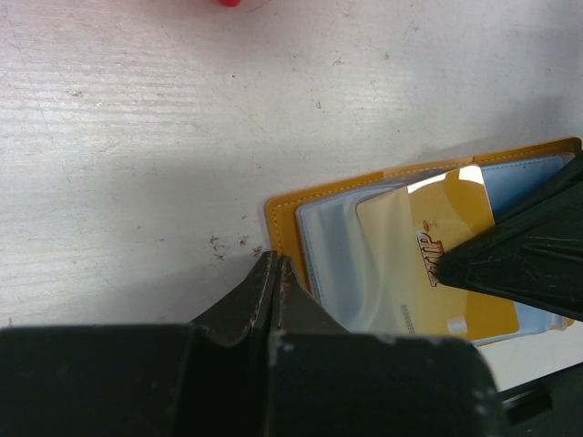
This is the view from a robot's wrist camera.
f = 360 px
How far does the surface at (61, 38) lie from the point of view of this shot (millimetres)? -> I'd estimate 114 mm.
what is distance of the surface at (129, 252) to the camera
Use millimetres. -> Its depth is about 132 mm.
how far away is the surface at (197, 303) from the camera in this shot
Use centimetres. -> The camera is 14.4 cm from the surface at (197, 303).
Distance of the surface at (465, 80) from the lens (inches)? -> Roughly 6.9 in.
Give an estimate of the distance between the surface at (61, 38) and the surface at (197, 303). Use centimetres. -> About 10.3 cm, straight-line.
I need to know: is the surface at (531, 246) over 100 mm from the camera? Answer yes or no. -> yes
